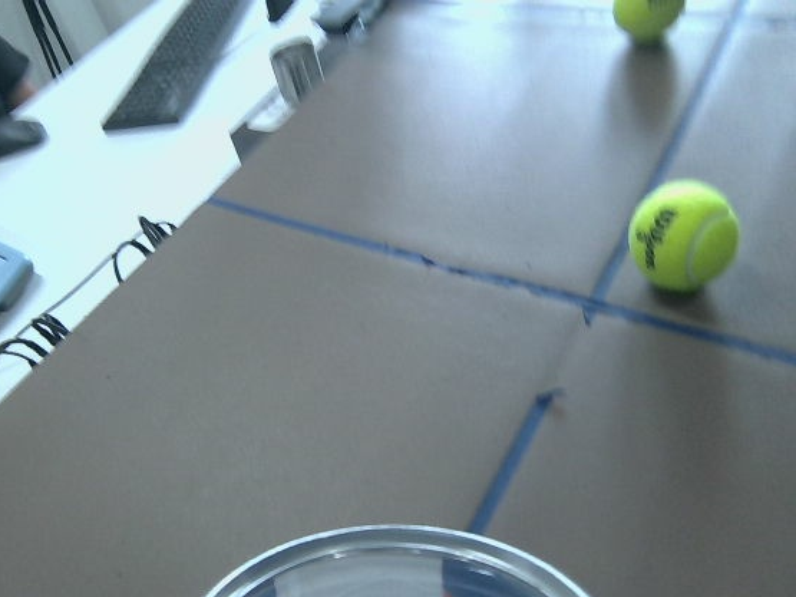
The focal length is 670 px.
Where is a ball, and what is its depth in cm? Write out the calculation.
Position in the image: (683, 233)
Endpoints: (654, 189), (711, 279)
Size in the image = sqrt((711 - 654)^2 + (279 - 189)^2) = 107 px
Physical size: about 7.1 cm
Distance = focal length * physical size / size in the image = 670 * 7.1 / 107 = 44.5 cm
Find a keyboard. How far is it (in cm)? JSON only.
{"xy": [162, 92], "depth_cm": 108.1}
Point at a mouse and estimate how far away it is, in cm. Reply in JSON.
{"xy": [10, 135], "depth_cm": 109.3}
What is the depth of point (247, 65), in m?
1.11
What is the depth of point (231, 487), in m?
0.45
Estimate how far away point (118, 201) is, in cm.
92.9
